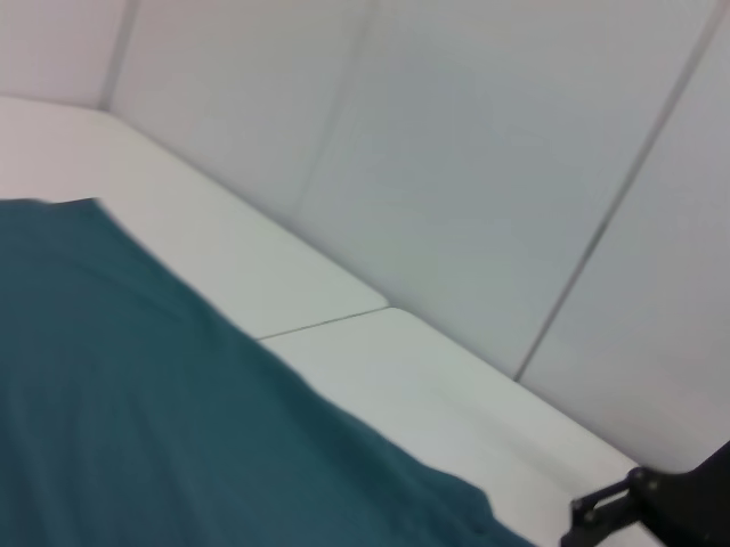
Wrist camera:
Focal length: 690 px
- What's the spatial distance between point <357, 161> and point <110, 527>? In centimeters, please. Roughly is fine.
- About 64 centimeters
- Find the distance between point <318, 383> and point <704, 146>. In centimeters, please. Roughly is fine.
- About 47 centimeters
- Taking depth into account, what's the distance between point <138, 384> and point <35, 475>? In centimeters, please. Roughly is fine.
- About 12 centimeters
